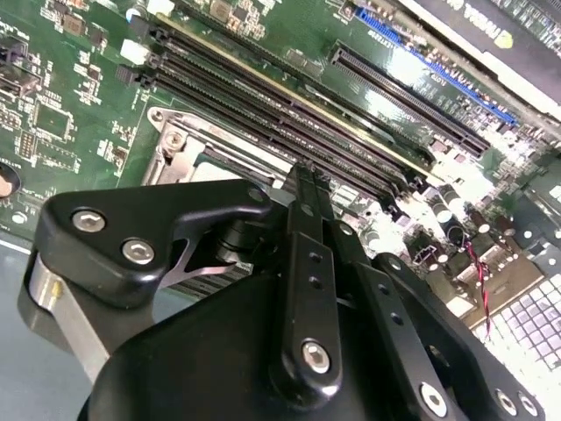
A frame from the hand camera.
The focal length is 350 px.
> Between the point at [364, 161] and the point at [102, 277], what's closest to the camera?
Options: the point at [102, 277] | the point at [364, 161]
the point at [102, 277]
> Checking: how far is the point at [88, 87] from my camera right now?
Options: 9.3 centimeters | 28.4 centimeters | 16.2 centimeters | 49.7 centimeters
16.2 centimeters
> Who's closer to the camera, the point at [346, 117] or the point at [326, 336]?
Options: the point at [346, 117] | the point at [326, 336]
the point at [326, 336]
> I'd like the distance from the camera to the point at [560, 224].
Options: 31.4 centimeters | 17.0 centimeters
17.0 centimeters
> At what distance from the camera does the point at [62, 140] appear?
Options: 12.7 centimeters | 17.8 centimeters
17.8 centimeters
